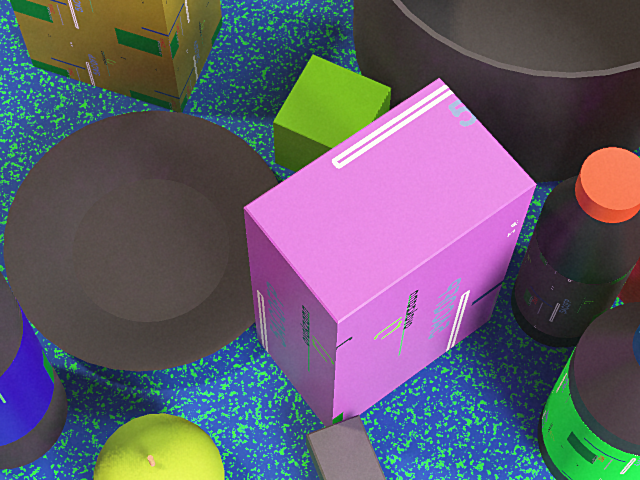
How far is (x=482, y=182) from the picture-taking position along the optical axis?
550 mm

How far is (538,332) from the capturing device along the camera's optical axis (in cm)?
68.0

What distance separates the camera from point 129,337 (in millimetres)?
679

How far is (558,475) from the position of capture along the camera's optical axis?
2.142 ft

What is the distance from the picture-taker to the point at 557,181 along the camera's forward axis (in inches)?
28.70

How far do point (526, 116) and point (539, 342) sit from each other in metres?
0.119

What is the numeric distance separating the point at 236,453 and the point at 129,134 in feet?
0.605

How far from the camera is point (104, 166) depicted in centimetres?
71.9

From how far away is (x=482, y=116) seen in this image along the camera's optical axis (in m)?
0.671

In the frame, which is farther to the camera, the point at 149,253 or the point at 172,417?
the point at 149,253

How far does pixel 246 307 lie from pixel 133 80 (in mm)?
148

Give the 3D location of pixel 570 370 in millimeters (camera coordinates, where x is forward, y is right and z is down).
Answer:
(586, 111, 58)

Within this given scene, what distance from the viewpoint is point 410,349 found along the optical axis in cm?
63.4

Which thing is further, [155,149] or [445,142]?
[155,149]

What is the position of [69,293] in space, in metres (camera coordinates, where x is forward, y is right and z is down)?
(0.691, -0.131, 0.028)

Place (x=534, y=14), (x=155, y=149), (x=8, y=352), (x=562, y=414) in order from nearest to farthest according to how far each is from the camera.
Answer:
(x=8, y=352) < (x=562, y=414) < (x=155, y=149) < (x=534, y=14)

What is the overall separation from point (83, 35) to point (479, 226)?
26.8 cm

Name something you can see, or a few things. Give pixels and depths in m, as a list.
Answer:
- cube [325, 112]: 0.693 m
- box [384, 251]: 0.537 m
